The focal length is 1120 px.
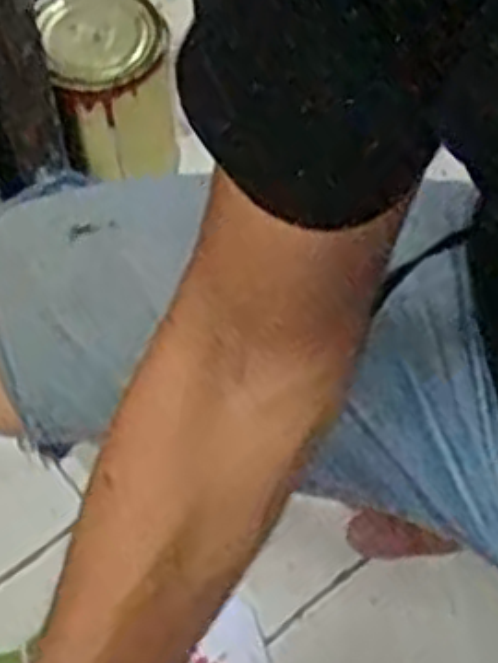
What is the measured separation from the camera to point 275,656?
0.73 meters

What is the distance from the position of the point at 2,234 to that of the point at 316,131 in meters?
0.25

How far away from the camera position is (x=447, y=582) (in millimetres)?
748

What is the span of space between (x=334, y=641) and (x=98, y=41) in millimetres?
456

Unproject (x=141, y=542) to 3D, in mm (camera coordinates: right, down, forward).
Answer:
(-44, 85, 448)

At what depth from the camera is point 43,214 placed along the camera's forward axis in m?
0.60

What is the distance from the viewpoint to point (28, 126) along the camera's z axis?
2.539 feet

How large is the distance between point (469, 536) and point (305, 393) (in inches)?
6.23

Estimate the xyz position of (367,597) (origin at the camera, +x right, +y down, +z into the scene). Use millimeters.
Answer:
(79, 178, 748)

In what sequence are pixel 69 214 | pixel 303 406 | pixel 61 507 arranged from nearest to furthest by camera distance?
pixel 303 406 < pixel 69 214 < pixel 61 507

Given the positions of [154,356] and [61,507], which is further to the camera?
[61,507]

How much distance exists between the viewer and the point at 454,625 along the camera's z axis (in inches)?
29.03

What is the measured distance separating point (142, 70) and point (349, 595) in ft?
1.29

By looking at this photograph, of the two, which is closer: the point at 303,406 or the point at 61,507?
the point at 303,406

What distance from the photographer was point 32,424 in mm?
604

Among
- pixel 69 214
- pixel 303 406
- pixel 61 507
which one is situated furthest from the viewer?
pixel 61 507

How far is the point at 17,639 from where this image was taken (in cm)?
73.7

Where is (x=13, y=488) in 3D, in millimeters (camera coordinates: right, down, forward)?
(-166, 111, 781)

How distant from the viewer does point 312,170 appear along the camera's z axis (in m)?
0.42

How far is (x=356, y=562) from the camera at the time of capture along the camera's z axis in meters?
0.76

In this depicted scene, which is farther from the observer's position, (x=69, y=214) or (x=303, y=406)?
(x=69, y=214)

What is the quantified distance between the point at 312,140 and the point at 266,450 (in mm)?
124

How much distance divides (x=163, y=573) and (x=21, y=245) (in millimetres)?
221
